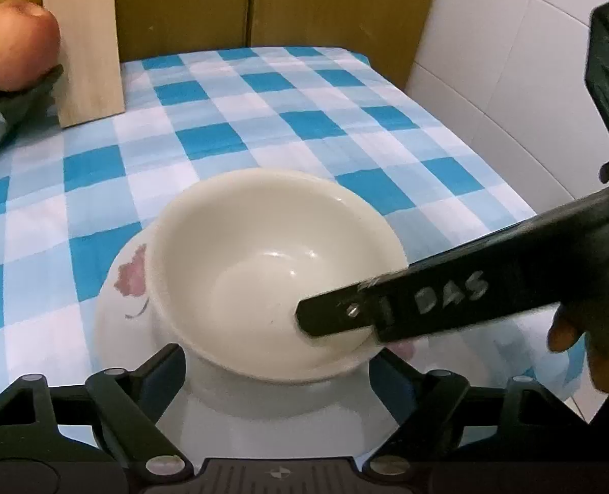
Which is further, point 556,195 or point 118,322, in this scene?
point 556,195

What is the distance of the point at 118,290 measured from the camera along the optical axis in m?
0.188

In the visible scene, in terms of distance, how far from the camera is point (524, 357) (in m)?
0.241

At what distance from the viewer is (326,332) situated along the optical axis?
0.155m

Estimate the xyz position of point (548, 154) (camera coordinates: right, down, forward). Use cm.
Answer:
(40.0, -15.6, 52.2)

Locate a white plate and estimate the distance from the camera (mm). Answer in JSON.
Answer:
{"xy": [122, 307], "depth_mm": 183}

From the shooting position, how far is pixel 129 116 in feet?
1.169

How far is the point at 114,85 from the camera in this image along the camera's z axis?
0.332 m

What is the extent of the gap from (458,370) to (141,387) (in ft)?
0.656

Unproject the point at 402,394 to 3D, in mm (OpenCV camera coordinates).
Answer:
(30, 44, 107)

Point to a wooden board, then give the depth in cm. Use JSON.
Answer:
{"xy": [84, 23], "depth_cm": 27.7}

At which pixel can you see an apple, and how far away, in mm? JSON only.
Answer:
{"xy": [16, 45], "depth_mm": 198}

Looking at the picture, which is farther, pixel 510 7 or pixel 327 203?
pixel 510 7

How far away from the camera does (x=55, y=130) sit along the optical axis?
0.325m

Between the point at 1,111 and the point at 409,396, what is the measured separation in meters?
0.366

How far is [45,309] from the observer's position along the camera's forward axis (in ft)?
0.667

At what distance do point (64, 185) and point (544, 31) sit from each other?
0.679 metres

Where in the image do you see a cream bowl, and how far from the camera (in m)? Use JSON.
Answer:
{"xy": [261, 267], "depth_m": 0.184}

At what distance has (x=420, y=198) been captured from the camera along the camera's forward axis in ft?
1.118

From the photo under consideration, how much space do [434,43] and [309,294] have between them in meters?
0.691

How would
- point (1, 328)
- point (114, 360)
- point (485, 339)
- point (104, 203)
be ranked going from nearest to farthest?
point (114, 360)
point (1, 328)
point (485, 339)
point (104, 203)
